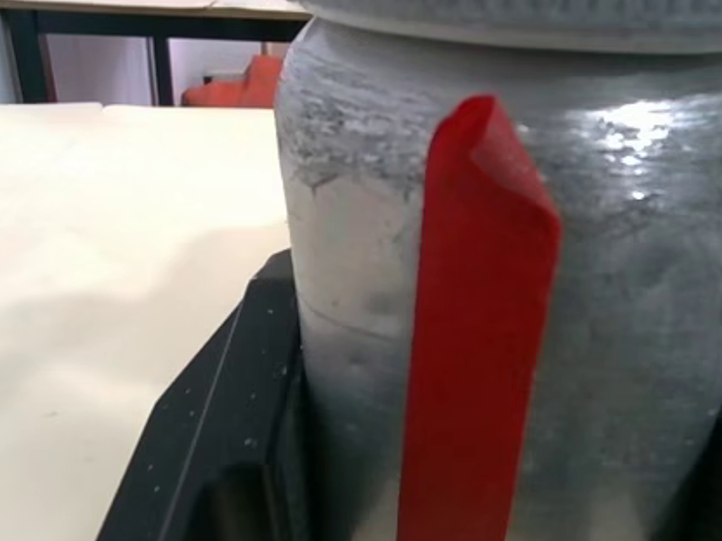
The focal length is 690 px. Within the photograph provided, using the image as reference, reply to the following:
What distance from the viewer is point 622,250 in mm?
54

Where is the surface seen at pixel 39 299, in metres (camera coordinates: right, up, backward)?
(-0.172, -0.015, -0.384)

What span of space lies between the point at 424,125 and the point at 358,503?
1.46 inches

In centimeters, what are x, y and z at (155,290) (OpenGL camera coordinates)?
(-11.4, -1.0, -39.4)

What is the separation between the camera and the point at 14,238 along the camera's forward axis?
0.444 metres

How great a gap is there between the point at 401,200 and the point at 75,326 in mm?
341

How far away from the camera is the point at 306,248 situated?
0.208 feet

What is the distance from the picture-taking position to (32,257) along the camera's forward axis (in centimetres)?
42.3

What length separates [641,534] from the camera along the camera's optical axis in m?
0.065

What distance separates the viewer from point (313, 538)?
0.240ft

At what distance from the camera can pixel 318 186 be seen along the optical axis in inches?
2.39

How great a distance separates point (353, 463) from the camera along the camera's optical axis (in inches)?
2.61

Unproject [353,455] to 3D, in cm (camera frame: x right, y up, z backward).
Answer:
(-0.1, -1.7, -6.6)

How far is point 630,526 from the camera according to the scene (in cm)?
6.4

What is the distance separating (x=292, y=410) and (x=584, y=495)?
0.090 feet

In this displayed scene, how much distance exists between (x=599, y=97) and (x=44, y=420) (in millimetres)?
303
